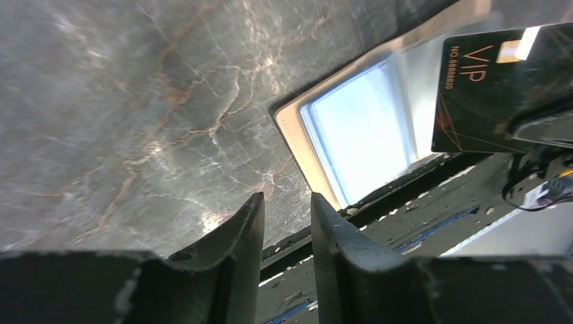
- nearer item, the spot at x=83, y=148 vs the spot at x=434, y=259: the spot at x=434, y=259
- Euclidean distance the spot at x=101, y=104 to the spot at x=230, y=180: 3.2 in
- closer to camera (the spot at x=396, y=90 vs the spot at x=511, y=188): the spot at x=396, y=90
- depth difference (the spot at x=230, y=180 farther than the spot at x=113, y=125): 1.7 in
